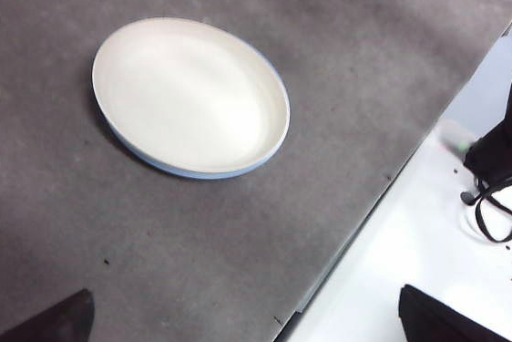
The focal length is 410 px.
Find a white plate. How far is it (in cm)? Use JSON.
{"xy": [188, 94], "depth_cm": 45.2}
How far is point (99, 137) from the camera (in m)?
0.408
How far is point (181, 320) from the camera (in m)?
0.350
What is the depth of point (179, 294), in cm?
35.9
